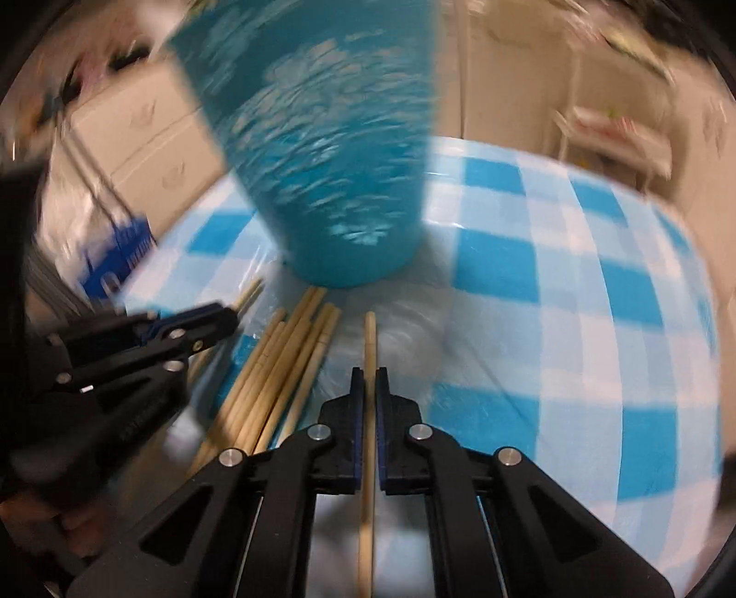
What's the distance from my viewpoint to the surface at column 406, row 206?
5.2 in.

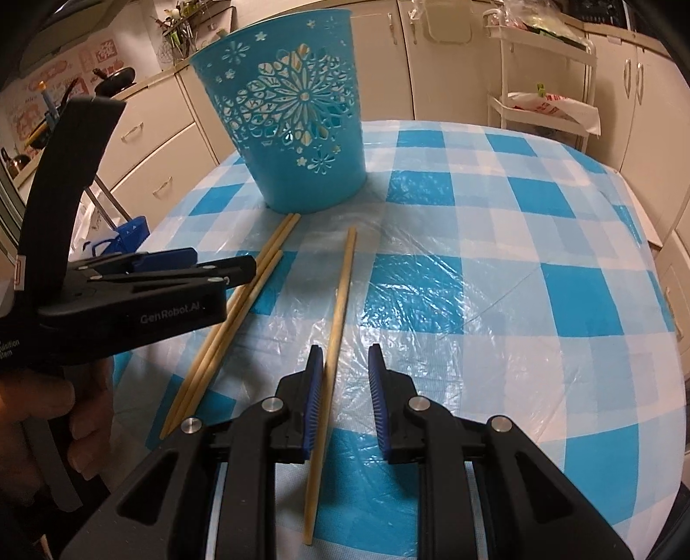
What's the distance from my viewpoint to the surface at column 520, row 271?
5.6 in.

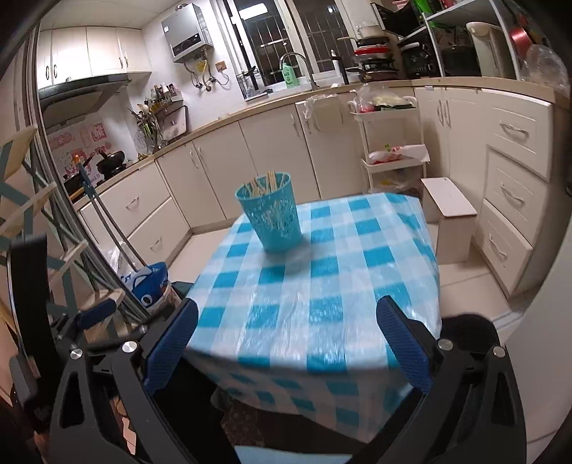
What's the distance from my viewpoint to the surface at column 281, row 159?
53.0 in.

